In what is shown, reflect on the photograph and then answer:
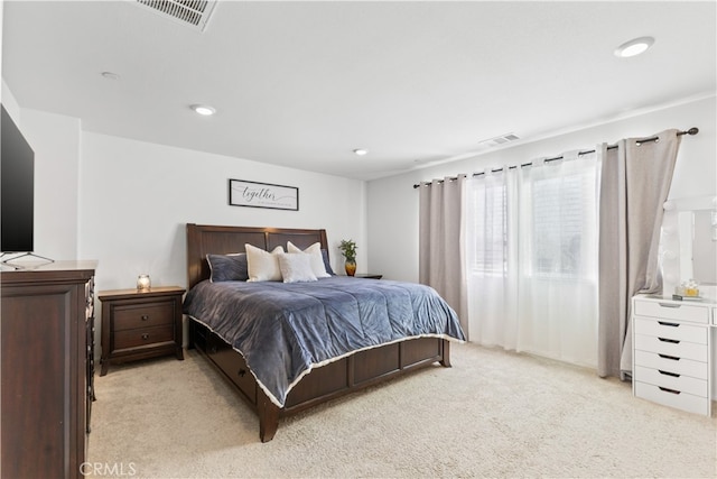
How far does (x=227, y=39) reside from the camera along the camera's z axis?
184 cm

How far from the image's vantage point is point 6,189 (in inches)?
60.8

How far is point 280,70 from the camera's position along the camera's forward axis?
85.4 inches

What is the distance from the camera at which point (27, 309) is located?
3.92ft

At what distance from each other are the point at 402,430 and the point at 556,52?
8.20 ft

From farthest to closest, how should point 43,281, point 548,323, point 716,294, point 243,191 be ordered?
point 243,191
point 548,323
point 716,294
point 43,281

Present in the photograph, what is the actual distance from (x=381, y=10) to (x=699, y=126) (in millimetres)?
2754

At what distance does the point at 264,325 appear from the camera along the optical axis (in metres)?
2.16

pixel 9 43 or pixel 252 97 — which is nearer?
pixel 9 43

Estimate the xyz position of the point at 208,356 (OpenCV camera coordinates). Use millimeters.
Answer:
(-1454, 1133, 3234)

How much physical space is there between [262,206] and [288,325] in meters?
2.77

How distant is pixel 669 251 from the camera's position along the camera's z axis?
266cm

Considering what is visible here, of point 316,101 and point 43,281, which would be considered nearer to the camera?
point 43,281

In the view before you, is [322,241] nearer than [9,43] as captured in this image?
No

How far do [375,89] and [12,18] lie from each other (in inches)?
78.7

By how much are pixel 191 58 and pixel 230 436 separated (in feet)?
7.64

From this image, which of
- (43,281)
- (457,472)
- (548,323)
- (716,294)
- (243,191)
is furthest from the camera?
(243,191)

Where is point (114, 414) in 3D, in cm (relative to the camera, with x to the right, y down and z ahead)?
(-169, 121, 230)

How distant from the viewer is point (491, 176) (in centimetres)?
396

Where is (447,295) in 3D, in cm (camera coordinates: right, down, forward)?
(115, 72, 429)

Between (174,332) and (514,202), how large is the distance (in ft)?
12.9

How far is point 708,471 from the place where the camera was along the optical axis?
1727mm

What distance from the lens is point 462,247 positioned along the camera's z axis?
416 cm
